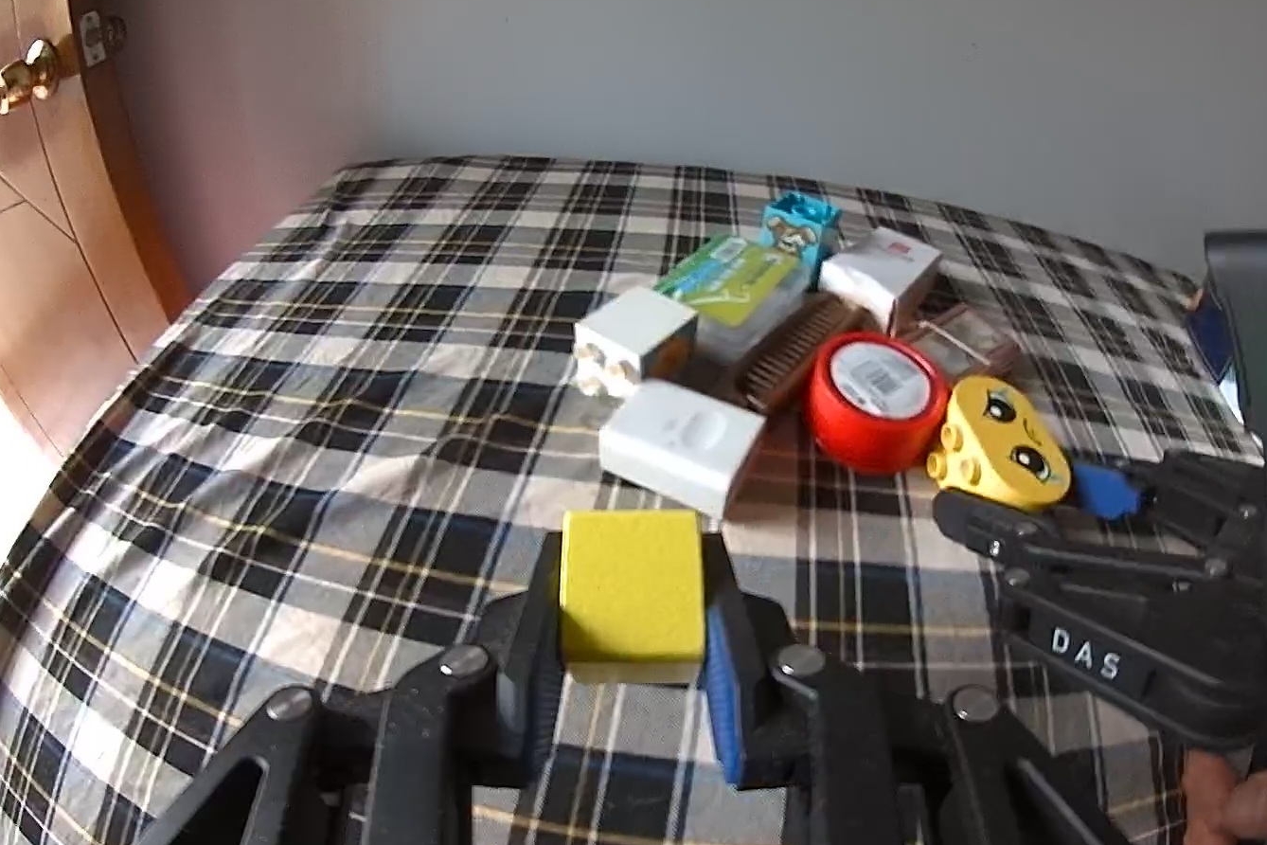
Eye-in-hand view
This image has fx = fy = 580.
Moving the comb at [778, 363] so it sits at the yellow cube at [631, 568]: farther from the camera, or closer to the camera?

closer

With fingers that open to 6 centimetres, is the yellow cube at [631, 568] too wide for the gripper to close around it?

no

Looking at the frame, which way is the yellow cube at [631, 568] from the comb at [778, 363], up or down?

down

